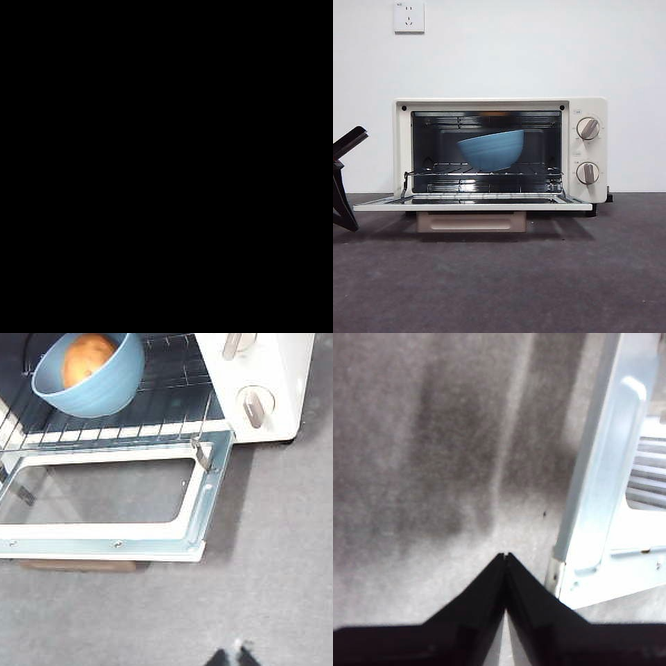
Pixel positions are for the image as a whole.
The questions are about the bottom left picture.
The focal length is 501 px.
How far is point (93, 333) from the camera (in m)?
0.500
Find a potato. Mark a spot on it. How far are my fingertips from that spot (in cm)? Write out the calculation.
Where the fingertips would meet: at (233, 660), depth ≈ 13.4 cm
Potato: at (89, 356), depth ≈ 48.8 cm
Ahead = object depth - fingertip depth = 48.8 - 13.4 = 35.4 cm
Right of the fingertips ≈ -13.9 cm
Down from the fingertips ≈ -22.6 cm
Distance = sqrt(ahead^2 + right^2 + down^2) = sqrt(35.4^2 + (-13.9)^2 + (-22.6)^2) = 44.2 cm
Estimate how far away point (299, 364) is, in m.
0.508
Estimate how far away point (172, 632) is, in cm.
45.7
